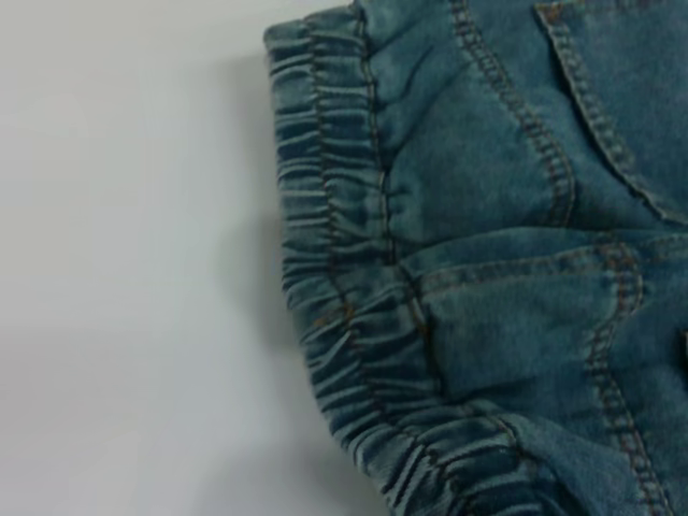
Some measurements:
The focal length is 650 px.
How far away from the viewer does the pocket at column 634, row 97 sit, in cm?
~29.3 cm
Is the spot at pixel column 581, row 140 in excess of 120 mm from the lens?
yes
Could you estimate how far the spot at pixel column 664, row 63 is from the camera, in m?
~0.303 m
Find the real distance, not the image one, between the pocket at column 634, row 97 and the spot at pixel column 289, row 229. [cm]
~16.6 cm
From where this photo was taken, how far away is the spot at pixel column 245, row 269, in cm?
~25.9 cm
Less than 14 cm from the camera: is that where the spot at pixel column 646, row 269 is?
no
